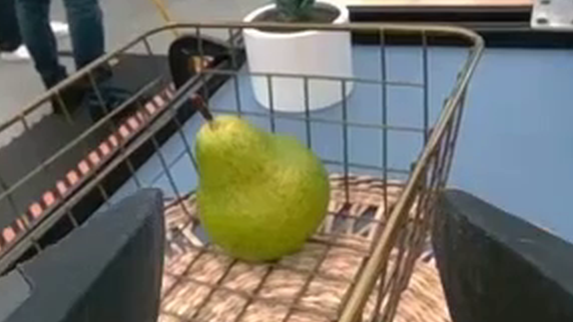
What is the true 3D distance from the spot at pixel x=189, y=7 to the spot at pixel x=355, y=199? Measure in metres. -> 3.19 m
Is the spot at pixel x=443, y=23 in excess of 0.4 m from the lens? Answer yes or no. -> yes
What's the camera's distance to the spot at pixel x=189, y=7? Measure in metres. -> 3.46 m
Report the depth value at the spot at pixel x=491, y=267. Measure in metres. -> 0.09 m
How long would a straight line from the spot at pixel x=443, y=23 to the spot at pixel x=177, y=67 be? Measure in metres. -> 0.28 m
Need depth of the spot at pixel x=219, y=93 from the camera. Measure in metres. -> 0.63 m
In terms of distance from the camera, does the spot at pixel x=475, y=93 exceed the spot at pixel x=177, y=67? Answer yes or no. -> no
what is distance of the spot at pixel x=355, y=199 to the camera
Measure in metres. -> 0.45 m
